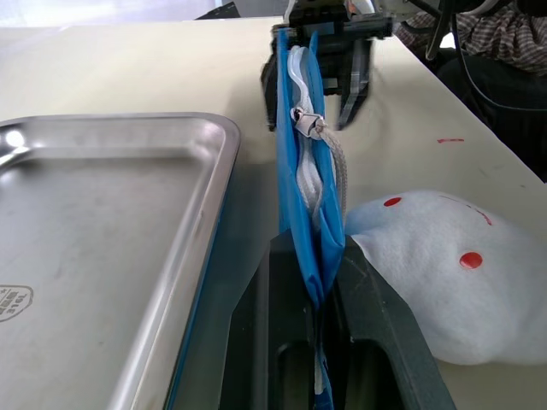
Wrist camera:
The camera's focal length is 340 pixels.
<question>Which object lies further away from the lens, point 129,330 or point 133,205? Answer in a sentence.</question>
<answer>Of point 129,330 and point 133,205, the one sitting further away is point 133,205.</answer>
<question>Which object has the greater depth, point 83,303 or point 149,248? Answer in a sentence.</question>
<answer>Of the pair point 83,303 and point 149,248, the one farther out is point 149,248.</answer>
<question>farther from camera: point 65,288 than point 249,307? Reply YES or NO.</question>
<answer>YES</answer>
